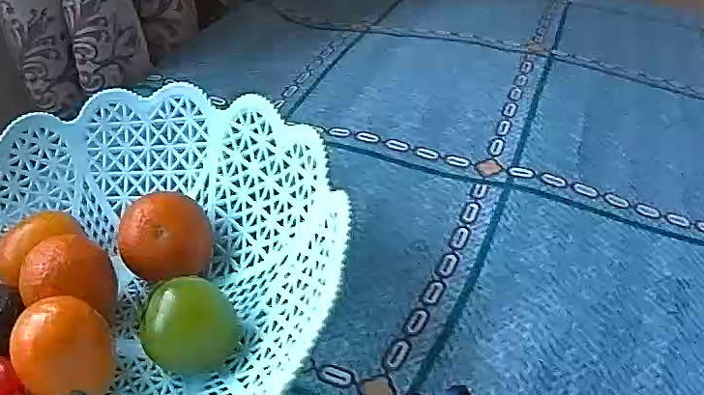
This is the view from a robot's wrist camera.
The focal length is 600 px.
the green tomato at (189, 331) camera range: 19.8 centimeters
grip width for the green tomato at (189, 331): 3.4 centimeters
